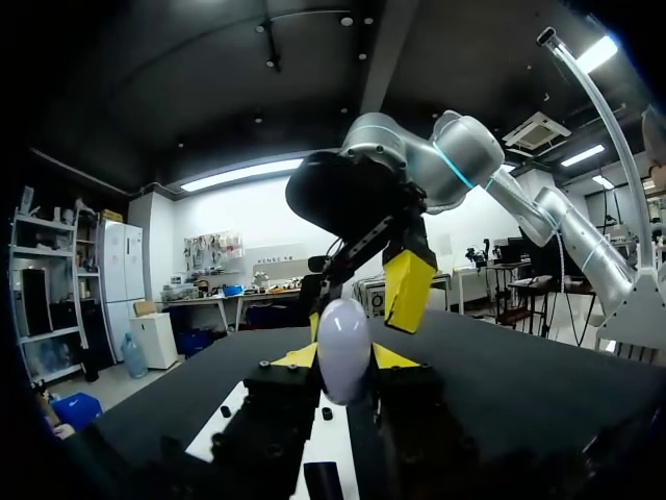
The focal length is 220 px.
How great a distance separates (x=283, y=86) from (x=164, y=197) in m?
2.714

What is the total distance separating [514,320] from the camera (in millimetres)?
2122

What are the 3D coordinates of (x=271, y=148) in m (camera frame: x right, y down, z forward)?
(-1.109, -1.631, 2.704)

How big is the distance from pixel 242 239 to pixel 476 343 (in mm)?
3280

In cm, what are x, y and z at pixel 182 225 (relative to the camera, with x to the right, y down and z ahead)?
(-288.0, -64.0, 297.7)

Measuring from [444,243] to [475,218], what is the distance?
102.9 centimetres

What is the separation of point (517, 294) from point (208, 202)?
5.208 m

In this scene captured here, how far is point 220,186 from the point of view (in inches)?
120.75

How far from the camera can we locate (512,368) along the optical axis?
0.707ft

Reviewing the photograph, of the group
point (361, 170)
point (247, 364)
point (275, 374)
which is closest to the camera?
point (275, 374)

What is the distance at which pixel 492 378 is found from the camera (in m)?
0.211

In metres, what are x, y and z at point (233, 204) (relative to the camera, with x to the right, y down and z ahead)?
(-1.828, -0.918, 3.070)

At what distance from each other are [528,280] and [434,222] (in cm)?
251.5

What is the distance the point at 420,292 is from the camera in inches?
4.38

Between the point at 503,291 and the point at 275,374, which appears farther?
the point at 503,291

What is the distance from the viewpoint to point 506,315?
2.213 m

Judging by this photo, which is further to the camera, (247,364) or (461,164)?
(247,364)

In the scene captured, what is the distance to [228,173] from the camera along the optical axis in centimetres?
265.1

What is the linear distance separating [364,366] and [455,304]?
340.3cm

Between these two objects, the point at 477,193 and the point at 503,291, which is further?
the point at 477,193

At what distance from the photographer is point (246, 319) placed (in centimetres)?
255.5

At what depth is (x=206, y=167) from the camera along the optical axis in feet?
8.540

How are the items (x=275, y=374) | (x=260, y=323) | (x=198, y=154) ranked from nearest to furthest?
1. (x=275, y=374)
2. (x=260, y=323)
3. (x=198, y=154)
